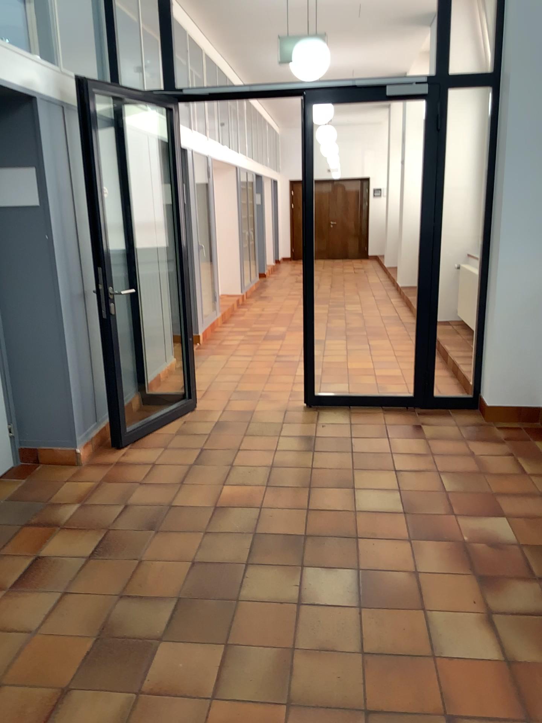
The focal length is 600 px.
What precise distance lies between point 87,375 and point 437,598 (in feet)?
8.10

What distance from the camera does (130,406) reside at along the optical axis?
14.4 ft

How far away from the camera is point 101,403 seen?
395 centimetres

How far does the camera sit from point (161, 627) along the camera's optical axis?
7.39ft

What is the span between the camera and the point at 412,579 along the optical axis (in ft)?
8.20

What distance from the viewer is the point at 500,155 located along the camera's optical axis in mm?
3863

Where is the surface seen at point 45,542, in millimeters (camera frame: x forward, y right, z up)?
(2832, -1065, -894)

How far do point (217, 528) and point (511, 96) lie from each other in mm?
3158

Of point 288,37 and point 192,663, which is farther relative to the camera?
point 288,37

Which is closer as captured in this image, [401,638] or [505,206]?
[401,638]

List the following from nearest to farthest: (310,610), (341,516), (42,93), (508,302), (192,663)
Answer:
(192,663) → (310,610) → (341,516) → (42,93) → (508,302)

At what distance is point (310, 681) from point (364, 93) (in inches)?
141

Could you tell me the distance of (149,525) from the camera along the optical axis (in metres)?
2.96

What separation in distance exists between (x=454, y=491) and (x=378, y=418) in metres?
1.12

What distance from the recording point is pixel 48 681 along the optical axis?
2018 mm

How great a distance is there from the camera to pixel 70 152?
353 cm

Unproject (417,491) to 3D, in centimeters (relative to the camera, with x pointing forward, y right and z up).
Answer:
(323, 80, -74)

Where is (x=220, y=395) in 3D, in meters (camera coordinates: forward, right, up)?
(4.84, -0.40, -0.34)

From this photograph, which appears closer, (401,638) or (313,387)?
(401,638)

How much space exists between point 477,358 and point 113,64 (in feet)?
11.1

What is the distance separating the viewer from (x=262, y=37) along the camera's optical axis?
4527 mm

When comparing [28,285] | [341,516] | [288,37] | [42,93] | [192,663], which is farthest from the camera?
[288,37]

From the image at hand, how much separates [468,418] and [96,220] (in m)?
2.83
